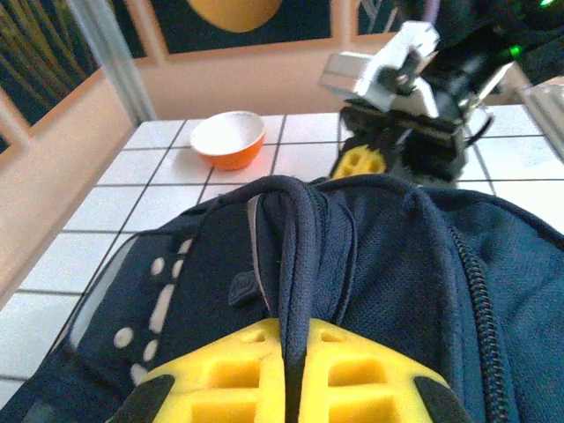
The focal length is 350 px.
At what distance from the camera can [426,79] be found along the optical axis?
0.902 ft

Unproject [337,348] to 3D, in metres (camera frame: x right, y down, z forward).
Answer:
(0.012, 0.029, 0.074)

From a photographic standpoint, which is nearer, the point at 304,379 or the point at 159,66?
the point at 304,379

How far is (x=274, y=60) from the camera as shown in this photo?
2.092 feet

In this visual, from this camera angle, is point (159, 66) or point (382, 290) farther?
point (159, 66)

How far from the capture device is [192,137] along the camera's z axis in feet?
1.745

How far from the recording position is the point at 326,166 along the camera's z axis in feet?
1.738

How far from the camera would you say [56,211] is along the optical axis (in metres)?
0.545

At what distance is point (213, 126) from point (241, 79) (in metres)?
0.161

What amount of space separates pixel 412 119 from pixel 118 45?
607 mm

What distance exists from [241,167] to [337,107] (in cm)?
25.7

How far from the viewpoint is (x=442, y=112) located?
0.860ft

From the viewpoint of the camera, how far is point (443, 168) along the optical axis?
0.860 feet

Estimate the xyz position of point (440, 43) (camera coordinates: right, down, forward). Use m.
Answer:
(0.123, -0.131, 0.266)

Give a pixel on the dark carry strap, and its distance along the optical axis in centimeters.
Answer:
(295, 247), 8.9 centimeters

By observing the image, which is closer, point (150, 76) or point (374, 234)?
point (374, 234)

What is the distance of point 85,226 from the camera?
507 mm

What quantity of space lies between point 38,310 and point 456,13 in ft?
1.696
